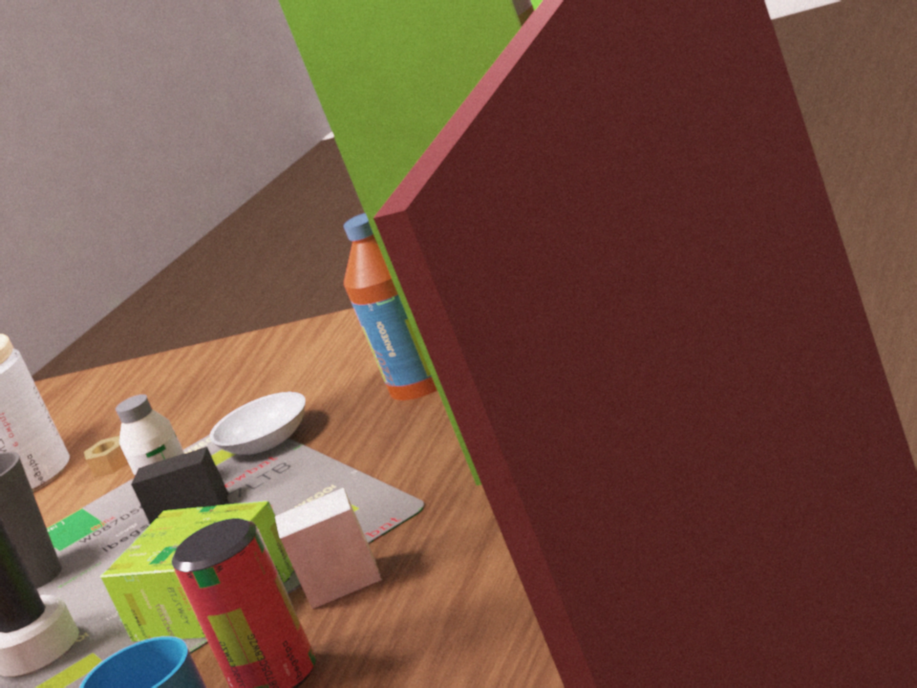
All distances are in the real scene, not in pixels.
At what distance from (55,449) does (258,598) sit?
0.650m

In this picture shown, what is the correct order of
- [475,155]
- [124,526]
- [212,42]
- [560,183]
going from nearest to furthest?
[475,155], [560,183], [124,526], [212,42]

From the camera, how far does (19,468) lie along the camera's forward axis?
1.859 metres

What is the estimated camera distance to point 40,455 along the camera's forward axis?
6.887ft

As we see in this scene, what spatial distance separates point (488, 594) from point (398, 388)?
1.399 ft

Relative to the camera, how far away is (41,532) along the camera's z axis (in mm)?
1877

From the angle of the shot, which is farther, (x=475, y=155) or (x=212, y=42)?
(x=212, y=42)

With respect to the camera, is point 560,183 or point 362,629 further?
point 362,629

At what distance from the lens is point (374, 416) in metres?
1.966

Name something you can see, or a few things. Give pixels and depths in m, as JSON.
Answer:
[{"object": "block", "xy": [180, 483], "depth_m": 1.884}, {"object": "bowl", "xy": [260, 424], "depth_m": 2.026}]

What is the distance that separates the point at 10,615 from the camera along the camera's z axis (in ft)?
5.657

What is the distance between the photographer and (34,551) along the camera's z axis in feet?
6.142

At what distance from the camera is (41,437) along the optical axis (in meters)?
2.101

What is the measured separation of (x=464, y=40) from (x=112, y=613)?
0.566 meters

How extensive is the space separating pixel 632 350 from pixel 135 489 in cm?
59.7

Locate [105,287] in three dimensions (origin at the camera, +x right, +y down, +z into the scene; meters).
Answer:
(-0.963, -0.155, 5.861)

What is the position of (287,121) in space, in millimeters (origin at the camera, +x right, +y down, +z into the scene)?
(-522, -680, 6574)

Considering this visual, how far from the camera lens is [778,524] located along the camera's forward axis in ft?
5.567
